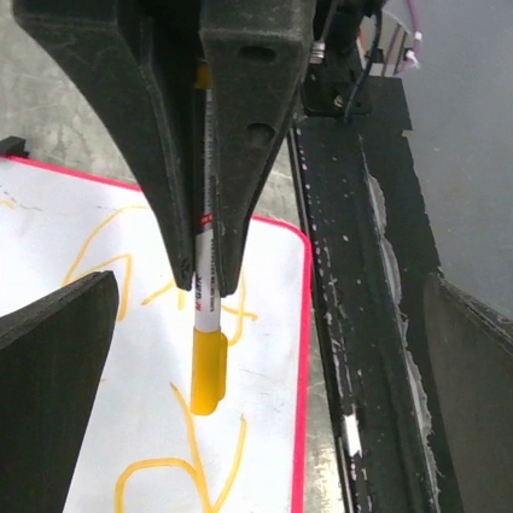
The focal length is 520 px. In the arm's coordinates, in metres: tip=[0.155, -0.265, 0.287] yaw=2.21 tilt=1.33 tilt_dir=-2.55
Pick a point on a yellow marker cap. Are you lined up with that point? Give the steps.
Yellow marker cap: pixel (208, 340)
Where the gripper would land if lowered straight down: (225, 377)
Error right in the picture ≈ -0.015 m
Error up in the picture ≈ -0.003 m
Picture right, in the arm's axes = (cos(yaw), sin(yaw)) = (cos(2.21), sin(2.21)) = (-0.597, 0.803)
Picture up, in the arm's axes = (-sin(yaw), cos(yaw)) = (-0.803, -0.597)
Move = error right * picture right + error up * picture up = -0.015 * (-0.597, 0.803) + (-0.003) * (-0.803, -0.597) = (0.011, -0.010) m
New position = tip + move = (0.155, -0.265) + (0.011, -0.010) = (0.166, -0.275) m
Length of the move = sqrt(0.011^2 + (-0.010)^2) = 0.015 m
Lined up (within 0.02 m)? 0.015 < 0.02, so yes
